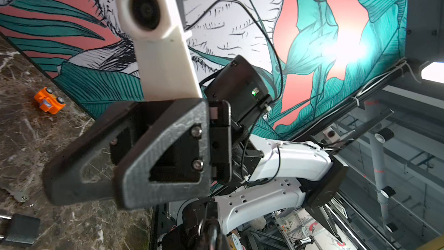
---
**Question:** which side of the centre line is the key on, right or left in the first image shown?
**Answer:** left

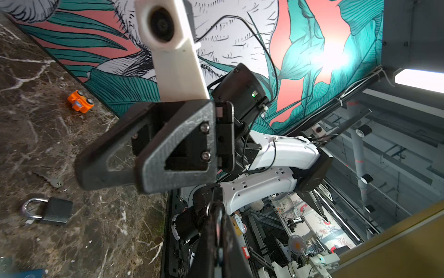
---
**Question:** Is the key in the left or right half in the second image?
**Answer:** left

